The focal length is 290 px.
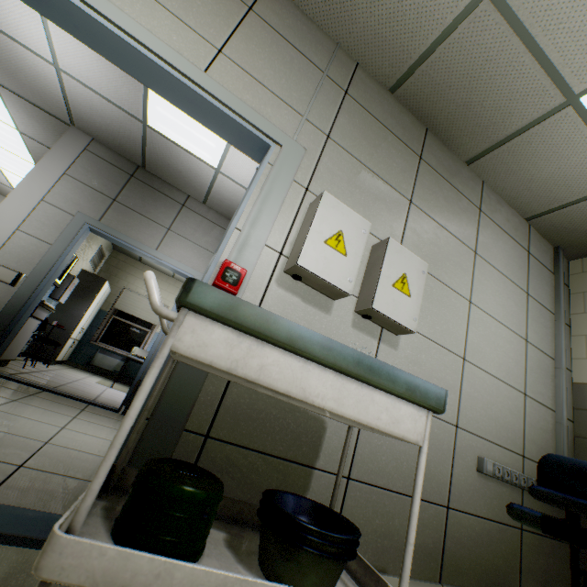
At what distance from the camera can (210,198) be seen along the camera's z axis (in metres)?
4.67

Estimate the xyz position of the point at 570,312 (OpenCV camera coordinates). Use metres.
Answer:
(3.00, 0.20, 3.18)

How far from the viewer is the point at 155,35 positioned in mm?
1550

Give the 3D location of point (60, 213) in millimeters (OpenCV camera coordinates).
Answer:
(-3125, -1075, 3930)

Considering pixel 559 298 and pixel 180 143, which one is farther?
pixel 180 143

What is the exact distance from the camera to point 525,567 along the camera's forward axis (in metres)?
2.06

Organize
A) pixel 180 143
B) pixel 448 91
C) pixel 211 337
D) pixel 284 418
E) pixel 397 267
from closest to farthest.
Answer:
pixel 211 337 < pixel 284 418 < pixel 397 267 < pixel 448 91 < pixel 180 143

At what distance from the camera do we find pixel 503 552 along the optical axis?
6.56 ft

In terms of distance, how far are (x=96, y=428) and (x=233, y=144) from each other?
9.00 feet

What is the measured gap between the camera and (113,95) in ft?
11.3

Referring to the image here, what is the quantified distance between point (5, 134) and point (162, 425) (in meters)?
6.57

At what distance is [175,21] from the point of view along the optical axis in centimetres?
165

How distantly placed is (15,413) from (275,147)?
281 centimetres

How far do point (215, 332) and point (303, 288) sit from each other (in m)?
0.93

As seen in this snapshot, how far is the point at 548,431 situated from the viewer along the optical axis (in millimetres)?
2533

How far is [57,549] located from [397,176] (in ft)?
8.37

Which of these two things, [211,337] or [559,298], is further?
[559,298]

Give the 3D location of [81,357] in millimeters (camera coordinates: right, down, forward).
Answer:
(-5612, 1685, 7758)

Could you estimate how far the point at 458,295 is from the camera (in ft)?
7.66

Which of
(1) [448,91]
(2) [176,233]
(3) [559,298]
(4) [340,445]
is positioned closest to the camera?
(4) [340,445]

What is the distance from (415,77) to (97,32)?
214cm

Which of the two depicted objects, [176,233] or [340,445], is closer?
[340,445]

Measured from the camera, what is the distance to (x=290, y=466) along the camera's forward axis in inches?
56.7
